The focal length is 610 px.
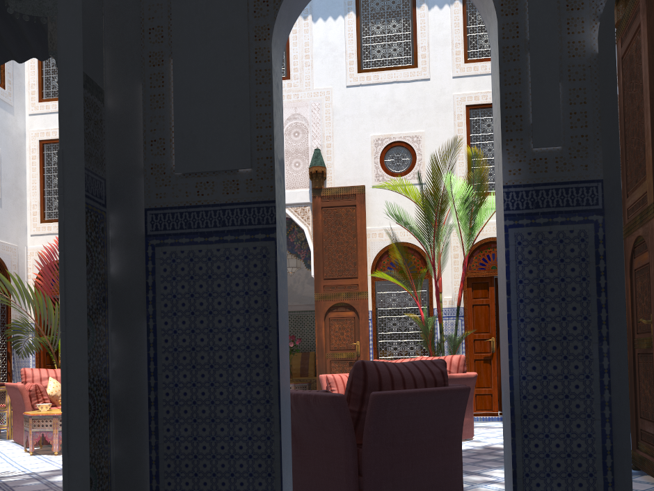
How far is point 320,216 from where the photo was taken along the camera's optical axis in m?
6.69

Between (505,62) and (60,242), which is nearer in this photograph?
(60,242)

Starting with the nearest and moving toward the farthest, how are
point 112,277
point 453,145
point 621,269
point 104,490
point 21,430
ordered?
point 621,269
point 104,490
point 112,277
point 21,430
point 453,145

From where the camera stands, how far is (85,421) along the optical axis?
1.65 m

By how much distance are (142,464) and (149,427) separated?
127 millimetres

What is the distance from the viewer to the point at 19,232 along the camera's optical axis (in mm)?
7035

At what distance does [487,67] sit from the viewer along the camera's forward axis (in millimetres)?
6796

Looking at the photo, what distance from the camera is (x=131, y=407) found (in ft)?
6.39

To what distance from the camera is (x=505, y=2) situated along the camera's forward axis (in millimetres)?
2005

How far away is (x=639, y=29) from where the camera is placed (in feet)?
10.9

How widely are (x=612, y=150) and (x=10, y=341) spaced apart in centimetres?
661

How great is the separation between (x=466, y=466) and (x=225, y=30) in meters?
2.79

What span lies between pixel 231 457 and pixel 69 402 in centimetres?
52

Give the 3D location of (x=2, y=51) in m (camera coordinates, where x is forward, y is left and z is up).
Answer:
(3.03, 1.52, 0.89)

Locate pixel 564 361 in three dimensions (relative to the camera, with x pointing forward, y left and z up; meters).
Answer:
(1.79, -0.71, -0.34)

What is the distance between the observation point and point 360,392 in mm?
2489

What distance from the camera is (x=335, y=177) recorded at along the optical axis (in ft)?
22.4

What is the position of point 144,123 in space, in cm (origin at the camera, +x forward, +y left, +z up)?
(210, 60, 40)

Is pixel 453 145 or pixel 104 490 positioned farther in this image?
pixel 453 145

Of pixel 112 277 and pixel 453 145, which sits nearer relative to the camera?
pixel 112 277

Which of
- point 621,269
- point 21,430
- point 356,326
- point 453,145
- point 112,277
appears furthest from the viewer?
point 356,326

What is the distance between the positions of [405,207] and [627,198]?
10.8ft

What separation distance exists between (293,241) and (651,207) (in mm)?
4459
